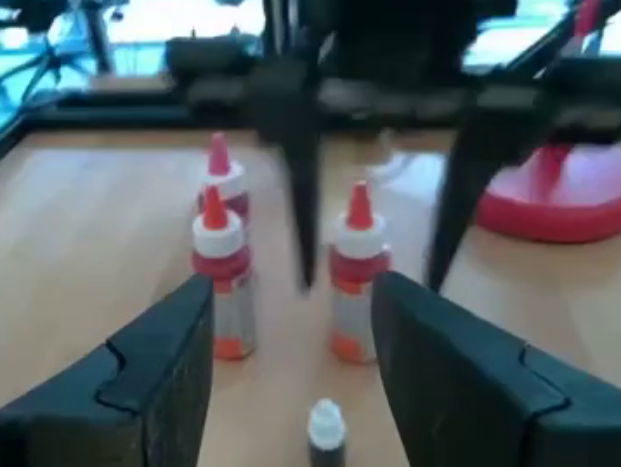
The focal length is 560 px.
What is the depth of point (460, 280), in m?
0.395
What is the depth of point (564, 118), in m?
0.205
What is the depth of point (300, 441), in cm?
30.5
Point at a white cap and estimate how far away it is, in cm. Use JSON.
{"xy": [325, 419], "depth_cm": 26.9}
